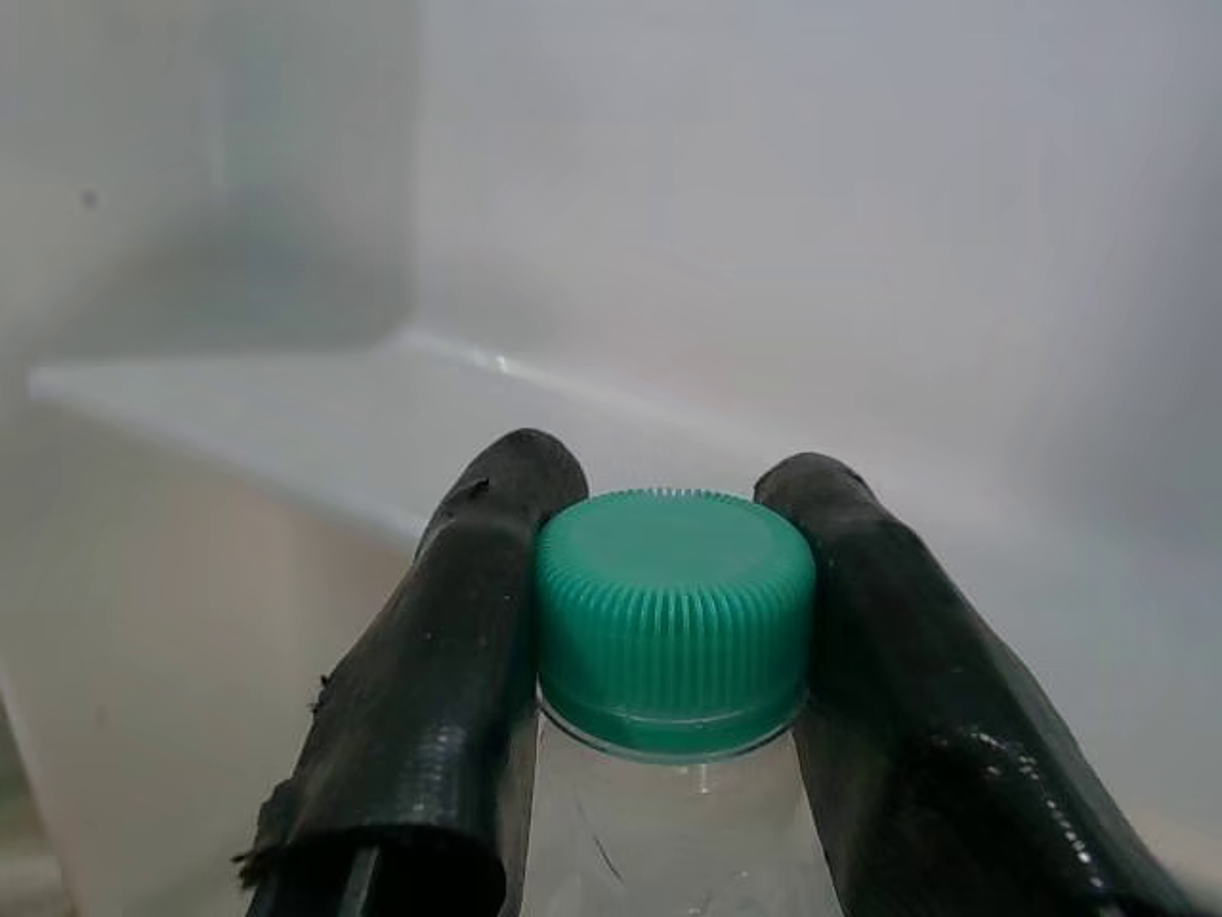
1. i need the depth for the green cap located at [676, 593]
0.069 metres
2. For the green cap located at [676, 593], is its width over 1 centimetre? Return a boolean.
True
